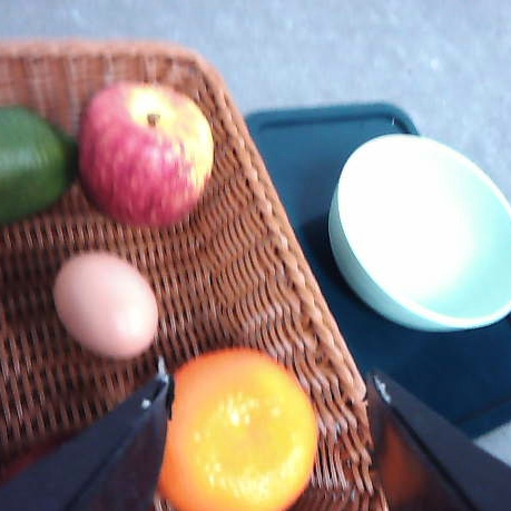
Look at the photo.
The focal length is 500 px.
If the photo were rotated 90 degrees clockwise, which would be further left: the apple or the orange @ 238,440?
the orange
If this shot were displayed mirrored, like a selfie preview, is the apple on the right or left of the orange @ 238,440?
right
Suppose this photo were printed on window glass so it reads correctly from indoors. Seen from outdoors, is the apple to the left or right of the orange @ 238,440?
right
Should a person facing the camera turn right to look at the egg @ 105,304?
yes
